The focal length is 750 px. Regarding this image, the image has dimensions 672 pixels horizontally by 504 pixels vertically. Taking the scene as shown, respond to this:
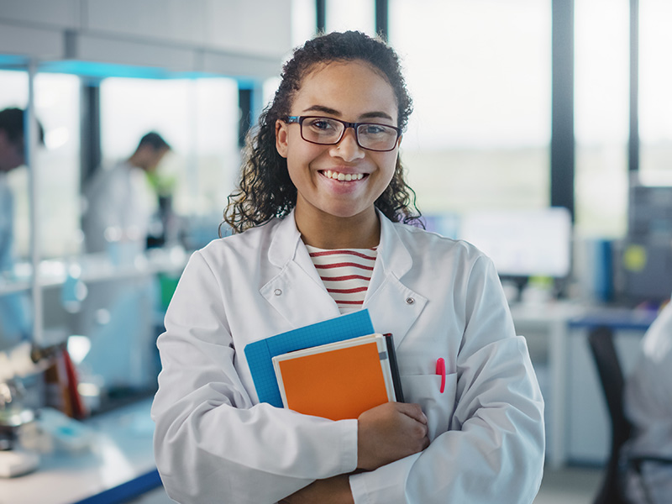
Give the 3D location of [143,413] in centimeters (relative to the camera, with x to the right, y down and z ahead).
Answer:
(-64, 53, 247)

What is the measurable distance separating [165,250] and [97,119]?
130 centimetres

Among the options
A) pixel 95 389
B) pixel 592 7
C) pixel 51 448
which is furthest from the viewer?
pixel 592 7

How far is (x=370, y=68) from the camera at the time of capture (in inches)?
46.0

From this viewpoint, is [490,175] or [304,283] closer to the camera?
[304,283]

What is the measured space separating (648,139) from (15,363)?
3765 mm

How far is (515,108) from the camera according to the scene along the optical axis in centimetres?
479

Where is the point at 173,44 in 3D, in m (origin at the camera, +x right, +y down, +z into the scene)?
(-0.59, -0.75, 2.70)

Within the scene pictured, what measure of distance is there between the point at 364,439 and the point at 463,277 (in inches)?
12.4

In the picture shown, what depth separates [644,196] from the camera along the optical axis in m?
3.82

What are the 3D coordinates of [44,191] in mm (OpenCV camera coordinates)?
(-1328, -273, 3406)

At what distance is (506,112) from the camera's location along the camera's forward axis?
4.81 m

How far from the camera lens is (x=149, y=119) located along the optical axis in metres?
3.62

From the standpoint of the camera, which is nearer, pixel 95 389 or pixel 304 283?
pixel 304 283

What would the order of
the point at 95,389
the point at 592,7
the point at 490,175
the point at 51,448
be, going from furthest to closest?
the point at 490,175 > the point at 592,7 > the point at 95,389 > the point at 51,448

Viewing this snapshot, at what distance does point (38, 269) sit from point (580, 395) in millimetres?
2555

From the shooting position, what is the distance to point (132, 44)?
2510mm

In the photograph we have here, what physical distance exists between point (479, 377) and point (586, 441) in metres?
2.76

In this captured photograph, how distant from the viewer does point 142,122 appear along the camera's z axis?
3746mm

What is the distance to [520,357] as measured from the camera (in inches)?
45.2

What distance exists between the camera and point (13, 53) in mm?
2146

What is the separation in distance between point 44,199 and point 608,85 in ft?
10.5

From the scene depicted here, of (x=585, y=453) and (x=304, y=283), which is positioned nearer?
(x=304, y=283)
